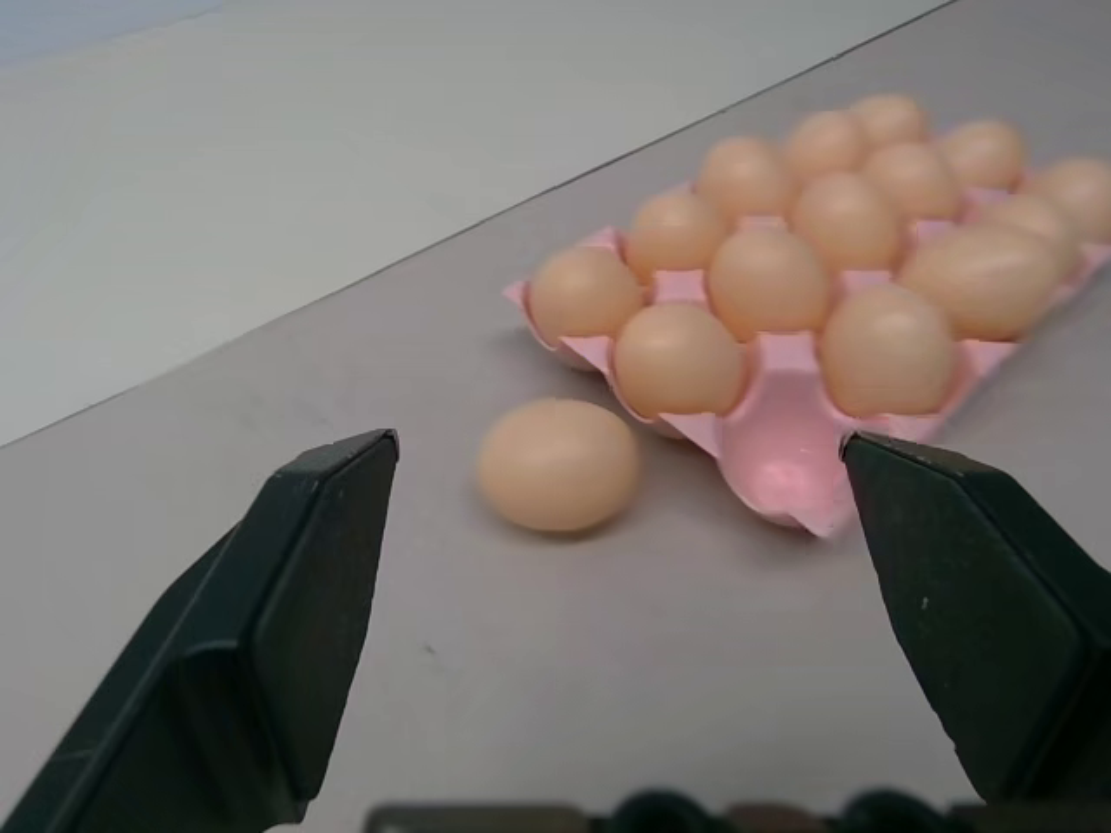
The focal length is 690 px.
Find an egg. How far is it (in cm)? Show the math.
Position in the image: (558, 459)
Edge pixels: (478, 465), (639, 465)
Size in pixels = 639 − 478 = 161 px
Physical size ≈ 4.6 cm
Depth = focal length × physical size / size in pixels = 690 × 4.6 / 161 = 19.7 cm
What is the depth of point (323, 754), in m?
0.074
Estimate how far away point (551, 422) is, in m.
0.193
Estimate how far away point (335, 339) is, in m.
0.267
